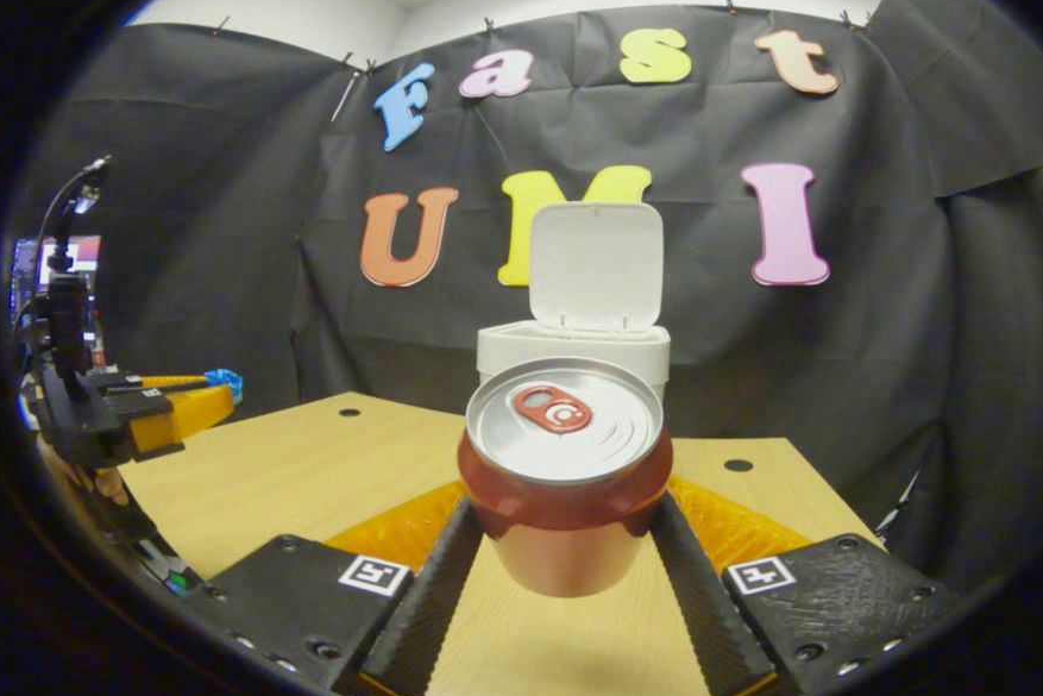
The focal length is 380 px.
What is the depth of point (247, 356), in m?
0.825
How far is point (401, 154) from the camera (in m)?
0.958
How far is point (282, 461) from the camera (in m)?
0.497
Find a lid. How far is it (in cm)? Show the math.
Pixel: (595, 238)
Opposite edges: (530, 265), (662, 268)
Size in pixels = √((662 − 530)² + (268 − 265)²) = 132 px
True size ≈ 18.8 cm
Depth = focal length × true size / size in pixels = 380 × 18.8 / 132 = 54.1 cm
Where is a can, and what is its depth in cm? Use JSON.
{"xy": [563, 440], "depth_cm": 10.2}
